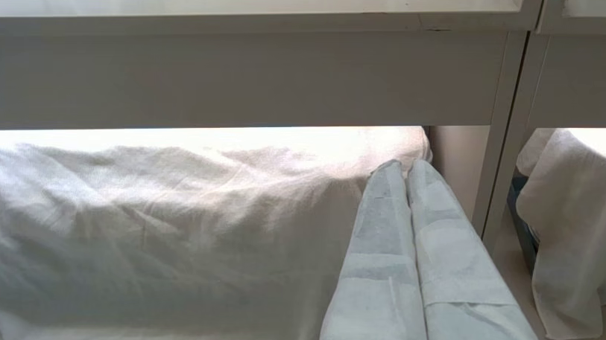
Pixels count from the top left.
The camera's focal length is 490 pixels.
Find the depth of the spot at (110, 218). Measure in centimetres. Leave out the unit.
69.8
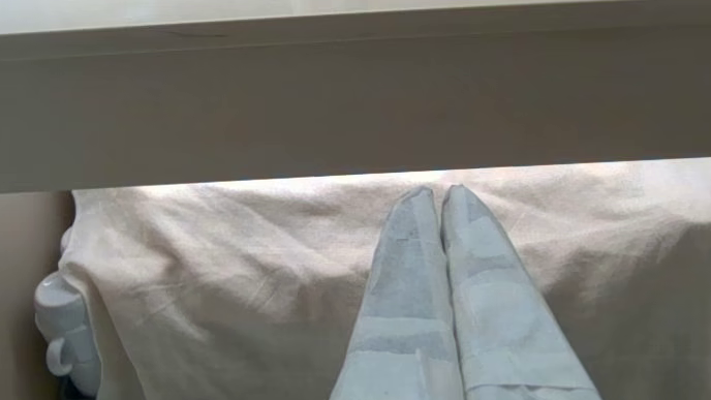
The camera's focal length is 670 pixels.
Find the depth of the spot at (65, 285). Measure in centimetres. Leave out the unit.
65.6
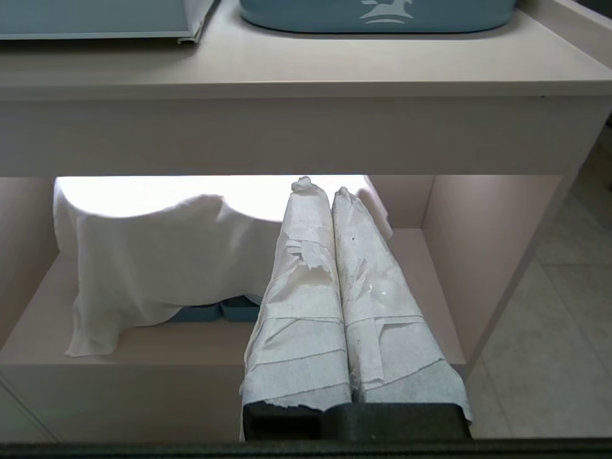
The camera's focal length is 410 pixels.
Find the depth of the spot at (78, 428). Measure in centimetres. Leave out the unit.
85.5
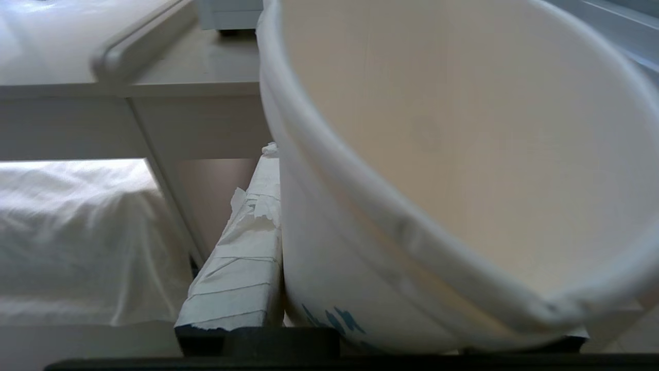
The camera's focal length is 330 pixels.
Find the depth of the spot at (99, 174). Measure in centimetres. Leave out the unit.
67.8
